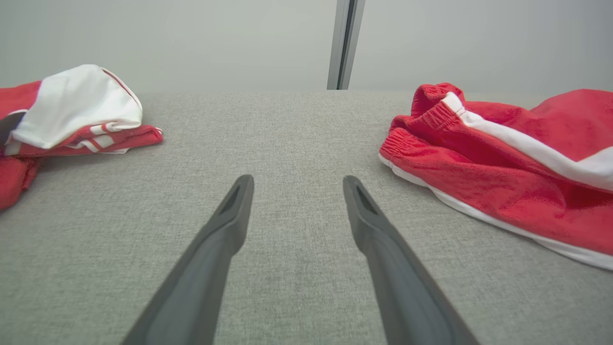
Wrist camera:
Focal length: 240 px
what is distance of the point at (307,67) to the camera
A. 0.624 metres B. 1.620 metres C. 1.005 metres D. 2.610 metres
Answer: A.
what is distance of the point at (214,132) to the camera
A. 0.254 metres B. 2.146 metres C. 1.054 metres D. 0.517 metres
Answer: A.
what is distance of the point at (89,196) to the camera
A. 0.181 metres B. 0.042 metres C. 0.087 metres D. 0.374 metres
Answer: A.
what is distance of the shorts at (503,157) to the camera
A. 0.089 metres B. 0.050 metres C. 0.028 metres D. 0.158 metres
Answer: D.
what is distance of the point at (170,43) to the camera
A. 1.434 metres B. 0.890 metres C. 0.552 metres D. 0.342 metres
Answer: C.
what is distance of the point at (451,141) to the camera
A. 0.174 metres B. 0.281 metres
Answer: A.
